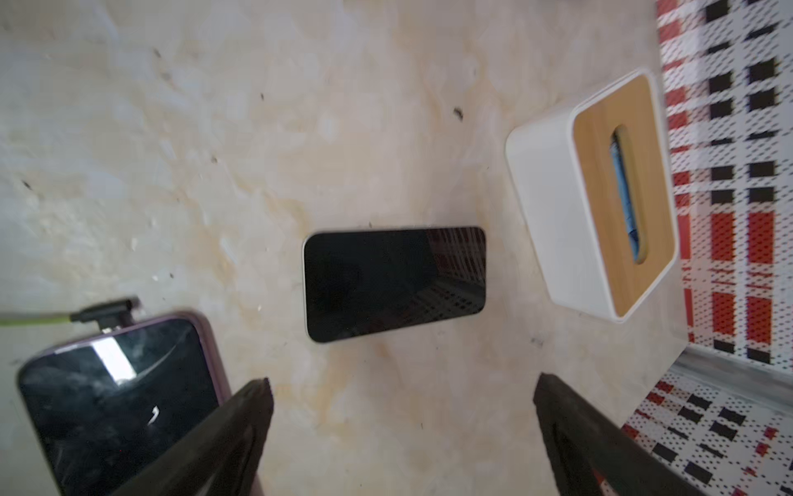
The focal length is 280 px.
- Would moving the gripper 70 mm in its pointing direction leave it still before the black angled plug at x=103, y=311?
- No
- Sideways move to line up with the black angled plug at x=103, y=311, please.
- 152 mm to the left
